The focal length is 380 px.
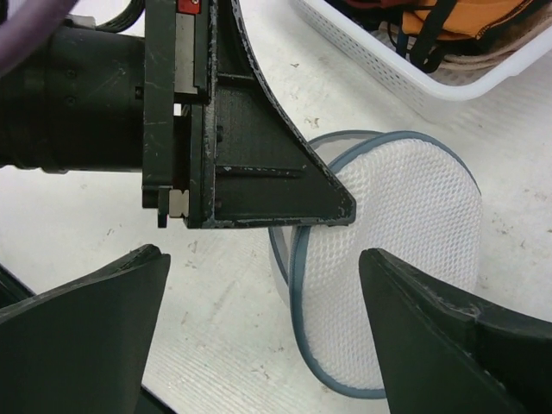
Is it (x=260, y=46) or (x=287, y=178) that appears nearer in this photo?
(x=287, y=178)

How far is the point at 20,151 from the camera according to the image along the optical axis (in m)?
0.13

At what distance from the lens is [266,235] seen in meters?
0.42

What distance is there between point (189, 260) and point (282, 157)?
28.5 cm

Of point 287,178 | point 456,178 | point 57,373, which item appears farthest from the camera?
point 456,178

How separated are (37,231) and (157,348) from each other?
0.23 meters

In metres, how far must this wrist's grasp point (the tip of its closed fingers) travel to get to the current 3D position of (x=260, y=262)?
0.26

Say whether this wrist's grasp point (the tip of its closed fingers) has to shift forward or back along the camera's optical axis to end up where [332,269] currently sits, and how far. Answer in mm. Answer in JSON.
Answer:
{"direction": "forward", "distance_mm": 41}

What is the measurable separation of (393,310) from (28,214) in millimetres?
530

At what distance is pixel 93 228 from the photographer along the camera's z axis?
0.46 m

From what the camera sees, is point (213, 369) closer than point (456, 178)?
No

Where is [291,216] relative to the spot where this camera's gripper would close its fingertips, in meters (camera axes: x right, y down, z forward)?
(0.013, -0.013, 0.024)

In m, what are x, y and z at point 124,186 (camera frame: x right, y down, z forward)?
(-0.195, -0.026, 0.477)

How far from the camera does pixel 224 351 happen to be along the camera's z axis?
379 millimetres

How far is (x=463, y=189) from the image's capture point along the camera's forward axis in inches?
9.20

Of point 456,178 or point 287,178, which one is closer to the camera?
point 287,178

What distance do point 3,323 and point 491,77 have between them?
36.8 cm

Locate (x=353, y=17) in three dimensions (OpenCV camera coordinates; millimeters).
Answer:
(92, -227, 447)

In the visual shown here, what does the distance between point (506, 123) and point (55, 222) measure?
0.56m

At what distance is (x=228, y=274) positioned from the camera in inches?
16.07

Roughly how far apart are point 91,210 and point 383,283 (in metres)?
0.45

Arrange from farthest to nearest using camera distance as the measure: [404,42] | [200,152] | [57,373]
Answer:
[404,42] → [200,152] → [57,373]

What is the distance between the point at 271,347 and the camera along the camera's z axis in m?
0.37

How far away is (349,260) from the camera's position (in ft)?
0.64

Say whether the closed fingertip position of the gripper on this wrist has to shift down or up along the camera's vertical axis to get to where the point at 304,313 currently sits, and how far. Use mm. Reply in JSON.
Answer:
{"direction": "down", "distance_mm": 35}

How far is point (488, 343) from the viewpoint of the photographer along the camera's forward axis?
0.06 meters

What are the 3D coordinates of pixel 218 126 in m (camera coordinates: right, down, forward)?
(-0.024, -0.034, 0.155)
